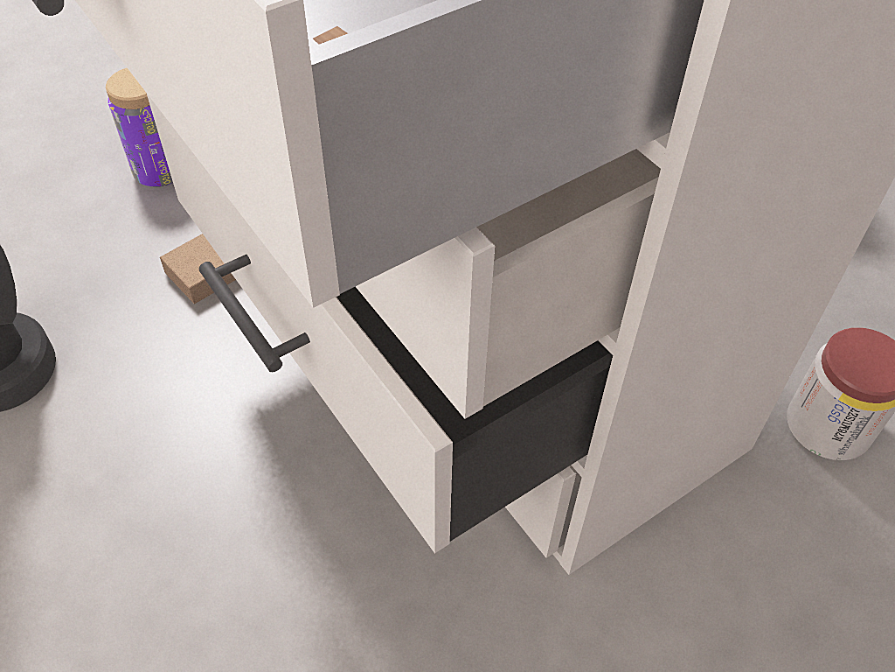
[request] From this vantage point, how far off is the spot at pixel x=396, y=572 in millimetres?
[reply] Approx. 769 mm
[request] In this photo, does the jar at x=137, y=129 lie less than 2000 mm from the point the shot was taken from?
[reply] Yep
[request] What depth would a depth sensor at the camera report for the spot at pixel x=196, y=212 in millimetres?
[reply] Approx. 769 mm
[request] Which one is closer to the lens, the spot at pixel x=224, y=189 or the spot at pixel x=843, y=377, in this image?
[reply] The spot at pixel x=224, y=189
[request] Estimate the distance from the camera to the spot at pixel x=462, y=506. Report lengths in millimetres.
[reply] Approx. 587 mm
